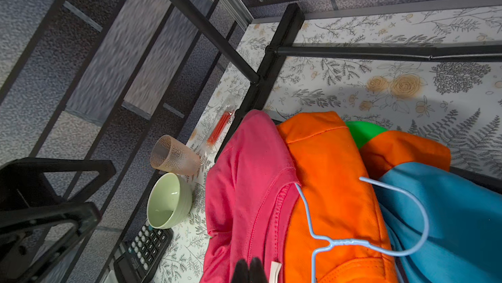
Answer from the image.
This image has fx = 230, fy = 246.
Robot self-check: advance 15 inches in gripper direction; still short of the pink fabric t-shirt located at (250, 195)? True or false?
False.
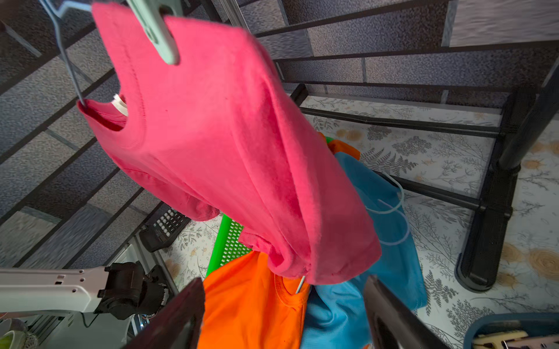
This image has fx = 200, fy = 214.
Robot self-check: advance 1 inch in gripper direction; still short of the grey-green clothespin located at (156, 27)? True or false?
True.
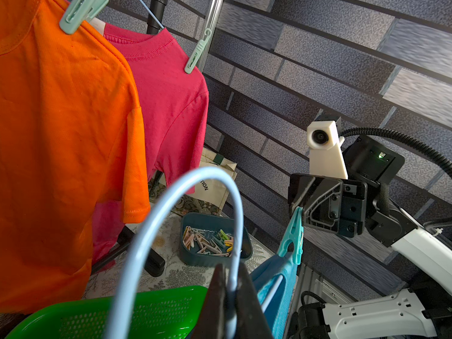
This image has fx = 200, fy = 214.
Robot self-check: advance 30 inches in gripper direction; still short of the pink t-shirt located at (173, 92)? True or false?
False.
